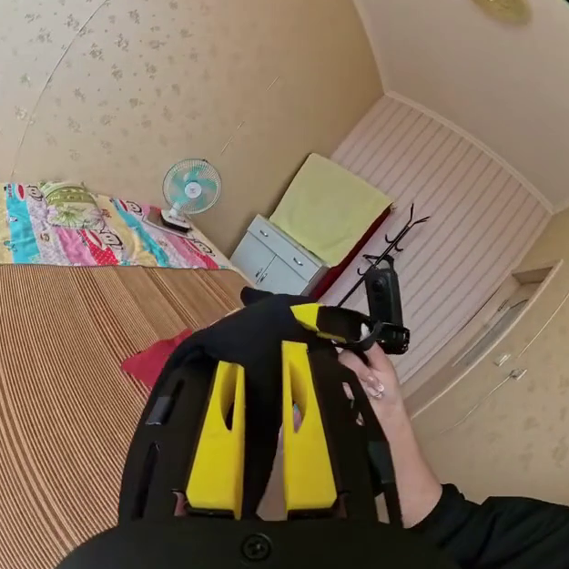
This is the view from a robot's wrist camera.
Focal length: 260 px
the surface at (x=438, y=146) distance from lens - 2369 mm.
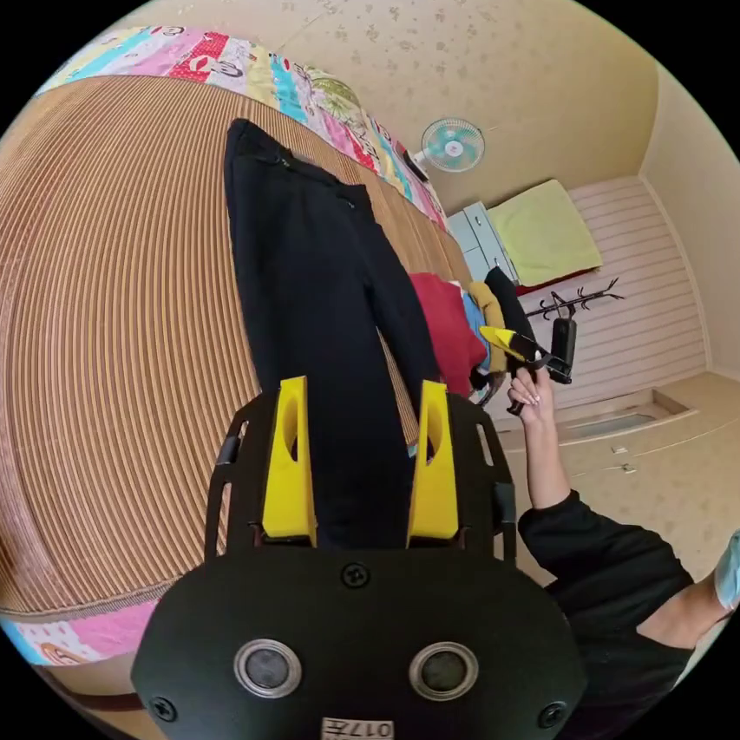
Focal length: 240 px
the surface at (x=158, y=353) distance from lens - 174 mm.
